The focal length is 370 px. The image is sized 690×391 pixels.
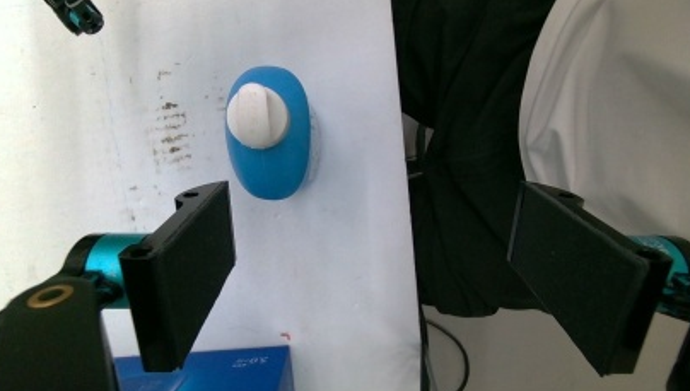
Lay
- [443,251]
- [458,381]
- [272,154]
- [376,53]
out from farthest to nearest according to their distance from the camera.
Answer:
[458,381] → [443,251] → [376,53] → [272,154]

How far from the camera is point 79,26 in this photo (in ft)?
0.808

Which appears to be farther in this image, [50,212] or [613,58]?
[50,212]

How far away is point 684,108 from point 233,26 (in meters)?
0.385

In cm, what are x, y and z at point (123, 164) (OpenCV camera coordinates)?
(-23.3, -3.2, 38.5)

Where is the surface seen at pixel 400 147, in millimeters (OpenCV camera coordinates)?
(58, -50, 389)

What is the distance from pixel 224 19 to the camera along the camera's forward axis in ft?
1.229

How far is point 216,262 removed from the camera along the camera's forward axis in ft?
0.306

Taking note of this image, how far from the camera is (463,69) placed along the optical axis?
1.310 ft

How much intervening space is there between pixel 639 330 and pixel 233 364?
14.94 inches

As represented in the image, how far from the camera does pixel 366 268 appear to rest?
1.308 feet

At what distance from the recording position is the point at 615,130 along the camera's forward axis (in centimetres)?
30.7

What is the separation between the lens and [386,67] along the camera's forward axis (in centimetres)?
38.1

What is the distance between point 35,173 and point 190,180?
0.543ft

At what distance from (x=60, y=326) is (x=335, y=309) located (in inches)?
14.32

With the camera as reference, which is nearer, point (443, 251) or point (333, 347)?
point (333, 347)

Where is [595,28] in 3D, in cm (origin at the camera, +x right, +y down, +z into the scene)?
(22.7, -15.2, 33.6)

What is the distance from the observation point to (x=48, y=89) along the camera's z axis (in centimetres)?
37.8

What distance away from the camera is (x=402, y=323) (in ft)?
1.329

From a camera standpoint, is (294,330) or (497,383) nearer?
(294,330)

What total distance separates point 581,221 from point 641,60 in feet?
0.961

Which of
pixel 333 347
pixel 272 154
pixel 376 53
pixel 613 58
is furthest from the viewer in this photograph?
pixel 333 347

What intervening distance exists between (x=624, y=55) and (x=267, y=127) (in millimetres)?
298
